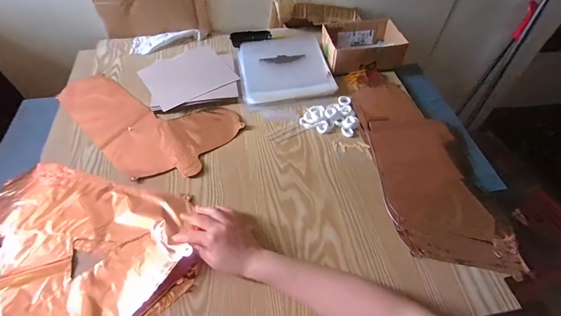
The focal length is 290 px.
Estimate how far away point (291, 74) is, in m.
0.73
